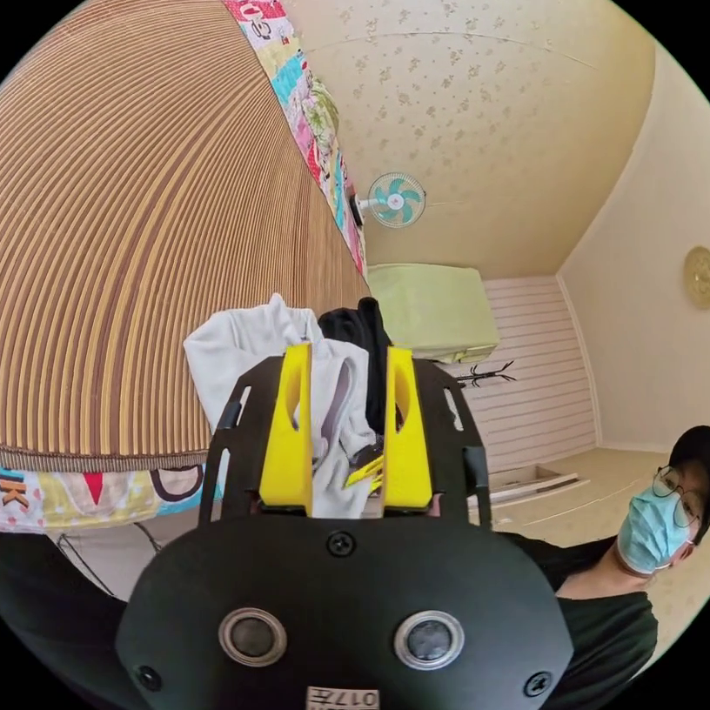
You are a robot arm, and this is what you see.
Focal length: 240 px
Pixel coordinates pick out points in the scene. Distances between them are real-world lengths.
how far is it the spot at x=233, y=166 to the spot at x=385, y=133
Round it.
They're about 1.3 m apart.

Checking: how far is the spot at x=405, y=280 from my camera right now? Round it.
Depth: 2.3 m.

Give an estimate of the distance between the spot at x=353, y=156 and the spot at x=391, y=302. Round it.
About 1.3 m apart.

